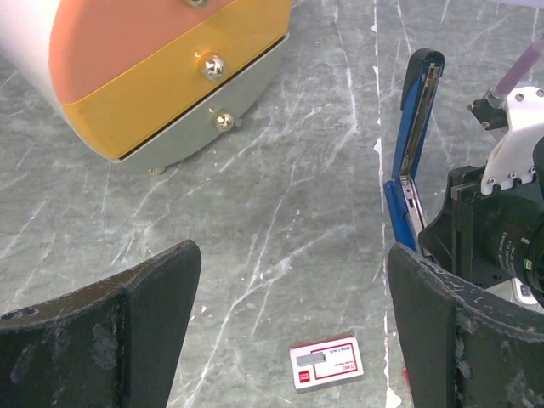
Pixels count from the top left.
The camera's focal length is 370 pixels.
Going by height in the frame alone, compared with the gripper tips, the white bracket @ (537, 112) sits higher.
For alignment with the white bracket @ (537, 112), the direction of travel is right.
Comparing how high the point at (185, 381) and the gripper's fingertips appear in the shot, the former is lower.
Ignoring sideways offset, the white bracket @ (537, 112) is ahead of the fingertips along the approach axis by 123 millimeters.
